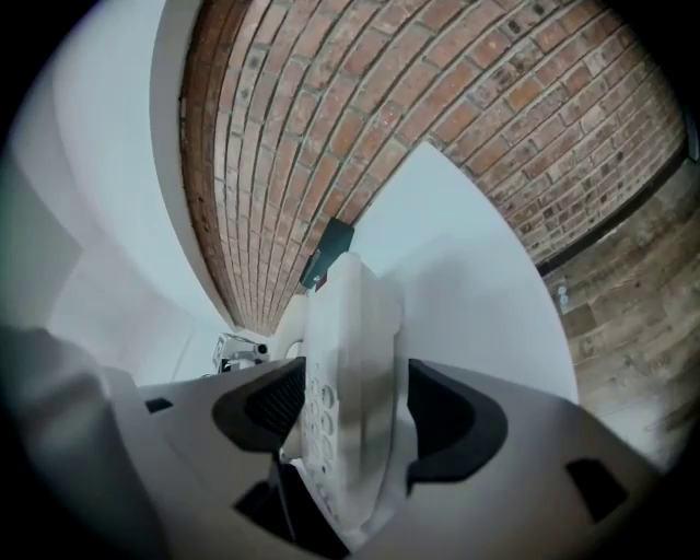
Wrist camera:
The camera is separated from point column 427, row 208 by 19.9 cm.
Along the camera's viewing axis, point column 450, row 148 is 28.5 cm out.
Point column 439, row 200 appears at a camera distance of 18.0 cm.
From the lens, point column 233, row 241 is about 70.6 cm away.
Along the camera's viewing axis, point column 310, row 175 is 41.0 cm out.
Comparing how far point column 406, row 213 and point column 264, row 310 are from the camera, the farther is point column 264, row 310.
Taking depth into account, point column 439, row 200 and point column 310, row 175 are 37.6 cm apart.
